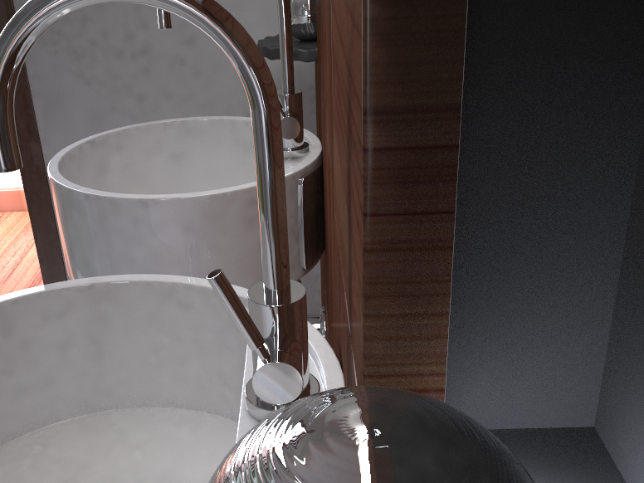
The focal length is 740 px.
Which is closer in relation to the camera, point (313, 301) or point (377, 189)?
point (377, 189)

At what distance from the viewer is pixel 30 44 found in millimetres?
437

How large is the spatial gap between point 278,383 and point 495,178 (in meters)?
0.23

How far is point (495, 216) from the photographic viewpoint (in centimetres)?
33

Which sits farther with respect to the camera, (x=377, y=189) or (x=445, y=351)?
(x=445, y=351)

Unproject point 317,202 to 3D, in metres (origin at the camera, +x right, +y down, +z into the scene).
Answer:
(-0.01, -0.06, 1.08)

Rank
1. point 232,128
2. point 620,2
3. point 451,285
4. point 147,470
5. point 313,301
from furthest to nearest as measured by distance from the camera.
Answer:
point 313,301, point 232,128, point 147,470, point 451,285, point 620,2

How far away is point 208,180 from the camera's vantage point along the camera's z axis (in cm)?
135

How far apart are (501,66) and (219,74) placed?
1.31 meters

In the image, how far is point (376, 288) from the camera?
335 millimetres

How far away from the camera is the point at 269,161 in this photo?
47 cm

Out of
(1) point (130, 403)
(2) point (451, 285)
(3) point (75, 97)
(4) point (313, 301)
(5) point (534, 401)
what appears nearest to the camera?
(2) point (451, 285)

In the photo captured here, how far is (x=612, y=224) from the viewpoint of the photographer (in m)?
0.33

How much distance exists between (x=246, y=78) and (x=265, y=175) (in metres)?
0.06

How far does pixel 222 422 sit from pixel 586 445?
1.54ft

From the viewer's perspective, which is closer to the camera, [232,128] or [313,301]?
[232,128]

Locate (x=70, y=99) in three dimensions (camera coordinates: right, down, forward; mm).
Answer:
(-536, -304, 1553)

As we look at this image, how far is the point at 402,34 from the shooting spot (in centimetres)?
29

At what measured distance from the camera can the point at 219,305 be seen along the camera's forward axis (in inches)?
27.9

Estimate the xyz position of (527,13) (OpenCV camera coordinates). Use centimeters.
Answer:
(8, -9, 29)

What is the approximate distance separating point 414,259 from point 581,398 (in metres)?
0.12

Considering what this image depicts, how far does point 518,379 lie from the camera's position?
1.19ft

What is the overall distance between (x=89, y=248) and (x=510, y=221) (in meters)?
0.79
